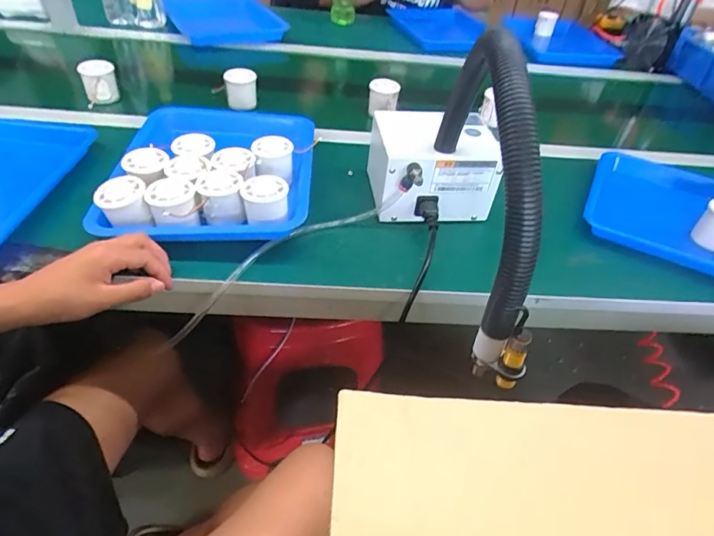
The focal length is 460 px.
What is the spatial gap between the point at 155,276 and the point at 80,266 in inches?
2.92

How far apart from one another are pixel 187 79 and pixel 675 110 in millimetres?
1237

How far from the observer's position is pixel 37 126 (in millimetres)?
725

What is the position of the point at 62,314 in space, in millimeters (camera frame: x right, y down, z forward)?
(-291, 45, 457)

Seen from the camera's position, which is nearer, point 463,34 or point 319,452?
point 319,452

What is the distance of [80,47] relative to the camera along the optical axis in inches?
42.98

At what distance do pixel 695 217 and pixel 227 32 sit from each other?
4.108 feet

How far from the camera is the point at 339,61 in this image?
4.183 feet

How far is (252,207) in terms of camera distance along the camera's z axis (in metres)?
0.56

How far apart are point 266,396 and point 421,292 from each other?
783 mm

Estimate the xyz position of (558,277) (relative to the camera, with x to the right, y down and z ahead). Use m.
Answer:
(0.253, 0.012, 0.582)

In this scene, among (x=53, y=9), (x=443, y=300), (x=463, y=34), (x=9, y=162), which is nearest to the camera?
(x=443, y=300)

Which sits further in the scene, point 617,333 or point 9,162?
point 9,162

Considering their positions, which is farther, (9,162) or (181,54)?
(181,54)

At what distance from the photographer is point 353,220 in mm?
627

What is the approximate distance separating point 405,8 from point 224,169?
118.0 centimetres

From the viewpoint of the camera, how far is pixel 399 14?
4.861 feet

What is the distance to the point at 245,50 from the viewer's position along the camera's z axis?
111.5 cm

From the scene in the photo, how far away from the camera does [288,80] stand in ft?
3.48

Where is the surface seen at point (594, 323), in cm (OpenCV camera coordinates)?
(30.7, 7.1, 59.8)

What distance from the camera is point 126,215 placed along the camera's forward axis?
0.55 metres

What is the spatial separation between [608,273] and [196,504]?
0.94 m

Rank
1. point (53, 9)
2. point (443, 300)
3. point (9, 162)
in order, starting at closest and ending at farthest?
point (443, 300) < point (9, 162) < point (53, 9)
